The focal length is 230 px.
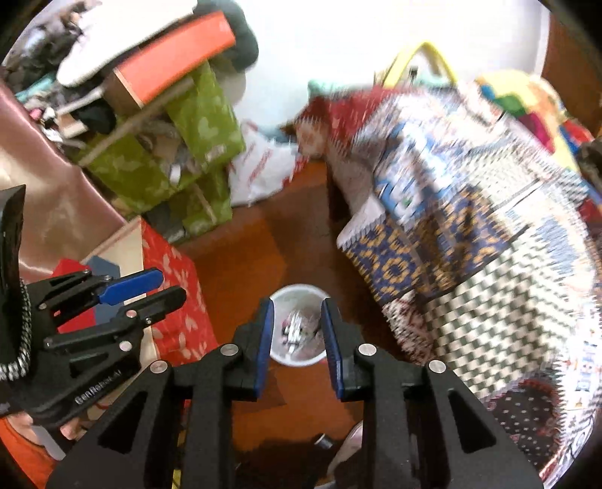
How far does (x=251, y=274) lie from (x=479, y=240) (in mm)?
688

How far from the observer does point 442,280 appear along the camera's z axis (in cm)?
28.6

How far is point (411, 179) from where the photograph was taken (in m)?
0.293

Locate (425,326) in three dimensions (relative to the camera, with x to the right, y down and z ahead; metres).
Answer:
(0.208, 0.123, 0.308)

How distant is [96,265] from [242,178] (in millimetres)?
610

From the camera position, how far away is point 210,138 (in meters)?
0.514

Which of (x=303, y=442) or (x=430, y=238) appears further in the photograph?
(x=303, y=442)

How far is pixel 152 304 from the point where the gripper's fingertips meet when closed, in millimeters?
94

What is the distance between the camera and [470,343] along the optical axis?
9.30 inches

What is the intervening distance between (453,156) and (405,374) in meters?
0.361

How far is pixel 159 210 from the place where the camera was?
29.29 inches

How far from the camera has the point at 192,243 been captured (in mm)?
896

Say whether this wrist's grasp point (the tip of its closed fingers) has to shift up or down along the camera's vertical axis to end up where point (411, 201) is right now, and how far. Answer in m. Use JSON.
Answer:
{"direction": "up", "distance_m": 0.106}

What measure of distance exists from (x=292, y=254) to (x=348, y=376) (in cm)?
73.4

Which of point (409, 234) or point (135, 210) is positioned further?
point (135, 210)

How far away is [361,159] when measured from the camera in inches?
15.06

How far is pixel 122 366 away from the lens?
7.8cm

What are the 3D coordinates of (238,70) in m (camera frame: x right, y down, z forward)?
(-0.207, -0.668, 0.665)

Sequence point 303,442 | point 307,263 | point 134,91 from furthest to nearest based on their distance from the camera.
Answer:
point 307,263 → point 303,442 → point 134,91

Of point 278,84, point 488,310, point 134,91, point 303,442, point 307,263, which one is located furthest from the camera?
point 278,84

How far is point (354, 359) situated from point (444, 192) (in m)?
0.291

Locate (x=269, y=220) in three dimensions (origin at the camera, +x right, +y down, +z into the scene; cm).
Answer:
(-9.4, -10.6, 88.3)

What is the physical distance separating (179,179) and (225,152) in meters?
0.157

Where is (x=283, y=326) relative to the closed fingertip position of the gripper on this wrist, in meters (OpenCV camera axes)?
(-0.030, 0.193, 0.528)

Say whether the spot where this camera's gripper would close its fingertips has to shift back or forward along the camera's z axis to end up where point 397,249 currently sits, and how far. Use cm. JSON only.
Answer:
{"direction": "forward", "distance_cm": 21.1}

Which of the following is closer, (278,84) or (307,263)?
(307,263)

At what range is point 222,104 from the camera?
1.541 ft
